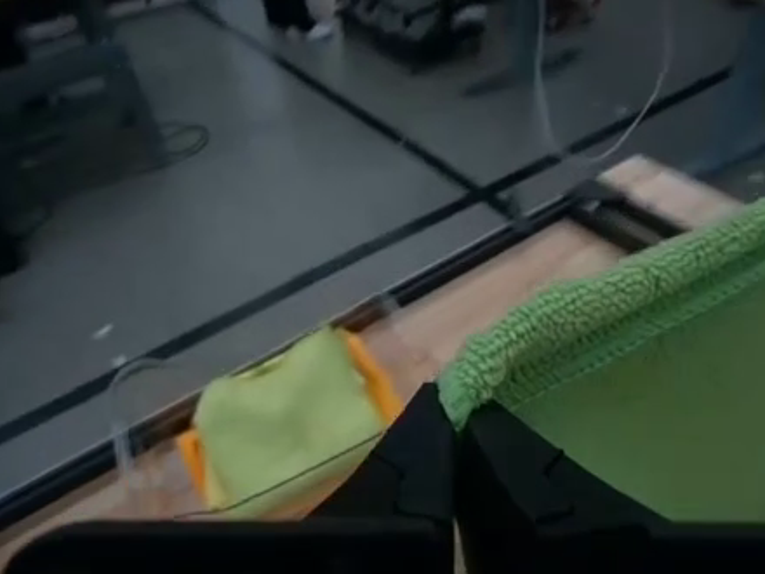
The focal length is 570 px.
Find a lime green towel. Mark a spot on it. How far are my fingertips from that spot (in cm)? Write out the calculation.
Where the fingertips would meet: pixel (453, 417), depth ~ 11.0 cm
Lime green towel: pixel (286, 414), depth ~ 52.2 cm
Ahead = object depth - fingertip depth = 52.2 - 11.0 = 41.2 cm
Right of the fingertips ~ -11.7 cm
Down from the fingertips ~ 7.0 cm
Total distance = sqrt(ahead**2 + right**2 + down**2) = sqrt(41.2**2 + (-11.7)**2 + 7.0**2) = 43.4 cm
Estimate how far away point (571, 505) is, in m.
0.062
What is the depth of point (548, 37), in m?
3.233
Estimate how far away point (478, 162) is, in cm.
241.1
